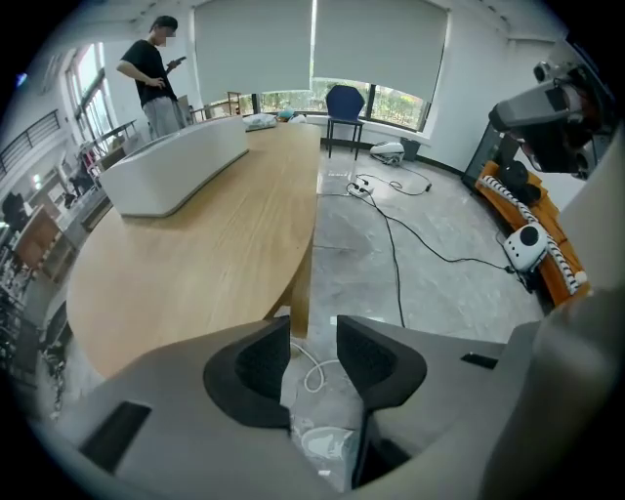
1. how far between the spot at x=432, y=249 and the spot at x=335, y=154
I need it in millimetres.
1487 mm
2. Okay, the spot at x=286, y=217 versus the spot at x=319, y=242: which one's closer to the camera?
the spot at x=286, y=217
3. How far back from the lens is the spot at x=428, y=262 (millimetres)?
661 mm
